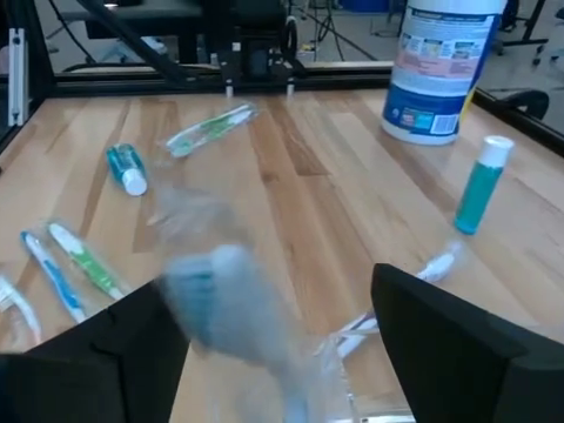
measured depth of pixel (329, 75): 72 cm
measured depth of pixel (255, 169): 46 cm
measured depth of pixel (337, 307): 30 cm
